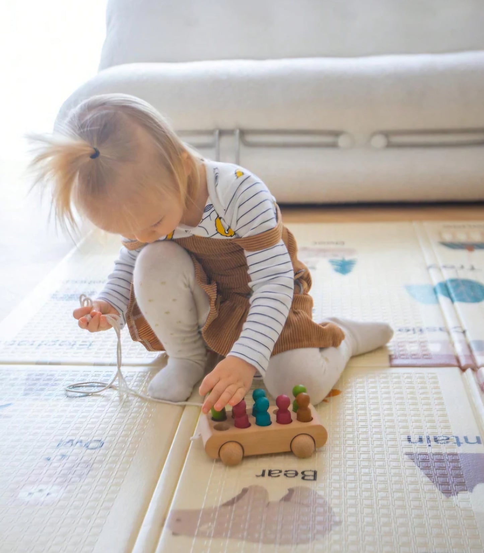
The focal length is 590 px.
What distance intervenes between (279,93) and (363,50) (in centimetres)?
48

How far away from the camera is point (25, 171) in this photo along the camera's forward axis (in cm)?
71

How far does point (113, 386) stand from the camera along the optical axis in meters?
0.85

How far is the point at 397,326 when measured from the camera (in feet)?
3.26

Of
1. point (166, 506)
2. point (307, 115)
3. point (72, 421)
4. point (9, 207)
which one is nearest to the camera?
point (166, 506)

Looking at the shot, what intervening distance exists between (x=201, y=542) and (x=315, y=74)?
124 cm

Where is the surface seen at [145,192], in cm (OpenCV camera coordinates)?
(-11, -9, 67)

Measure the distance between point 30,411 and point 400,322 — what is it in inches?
23.5

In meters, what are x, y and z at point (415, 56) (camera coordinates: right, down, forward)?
(0.47, -0.59, 1.59)

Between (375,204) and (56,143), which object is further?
(375,204)

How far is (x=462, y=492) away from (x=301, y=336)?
28 centimetres

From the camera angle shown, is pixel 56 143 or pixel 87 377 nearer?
pixel 56 143

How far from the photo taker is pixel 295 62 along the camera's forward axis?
1.57 m

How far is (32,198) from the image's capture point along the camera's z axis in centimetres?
187

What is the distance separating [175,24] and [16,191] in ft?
2.50

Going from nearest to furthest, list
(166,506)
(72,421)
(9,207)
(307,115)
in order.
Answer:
(166,506)
(72,421)
(307,115)
(9,207)

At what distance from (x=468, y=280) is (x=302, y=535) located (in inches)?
28.1

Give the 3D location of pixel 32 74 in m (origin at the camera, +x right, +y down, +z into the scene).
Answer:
(-0.79, -0.76, 2.23)

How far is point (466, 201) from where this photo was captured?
64.9 inches

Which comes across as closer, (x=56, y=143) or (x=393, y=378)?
(x=56, y=143)

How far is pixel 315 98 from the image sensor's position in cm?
150

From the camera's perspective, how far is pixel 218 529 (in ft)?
1.92

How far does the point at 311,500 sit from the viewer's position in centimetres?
62
